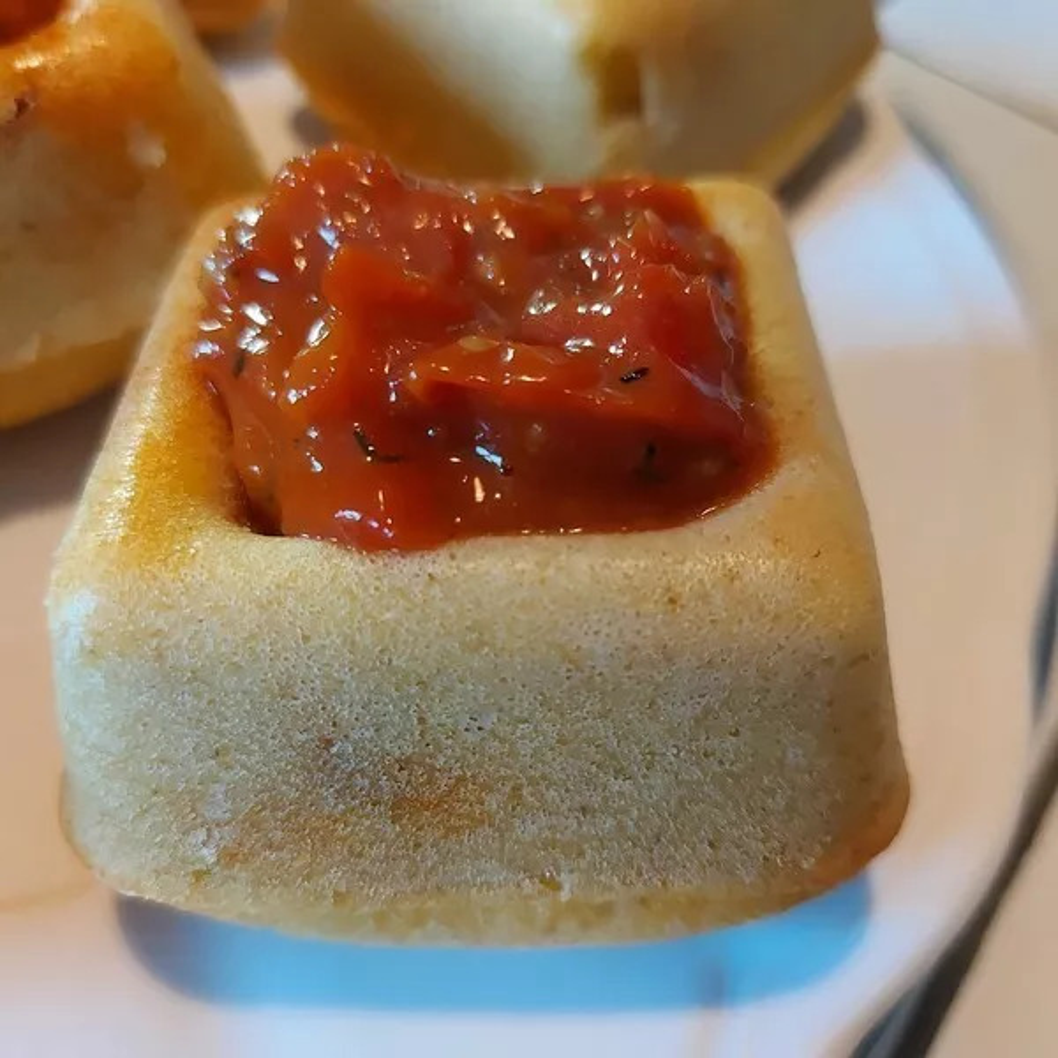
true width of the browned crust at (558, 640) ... 2 inches
